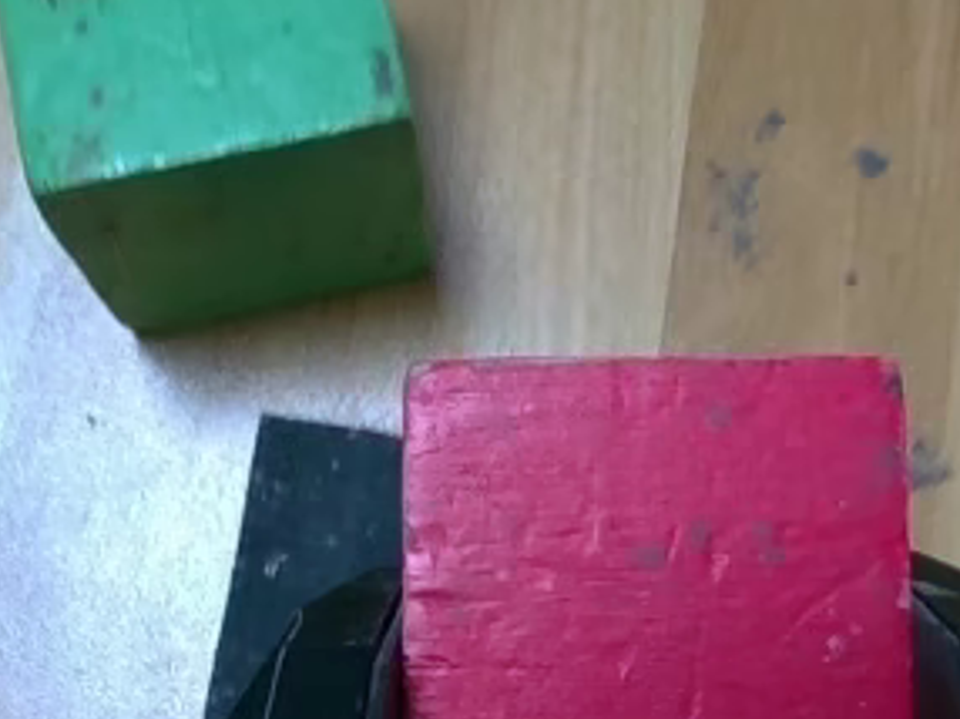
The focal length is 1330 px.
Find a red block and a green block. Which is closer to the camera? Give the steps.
Red block: at (656, 545), depth ~ 10.5 cm
Green block: at (199, 41), depth ~ 13.3 cm
Depths: 10.5 < 13.3
Closer: red block
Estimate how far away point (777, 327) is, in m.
0.169
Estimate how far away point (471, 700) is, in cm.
10.5
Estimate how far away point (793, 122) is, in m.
0.175
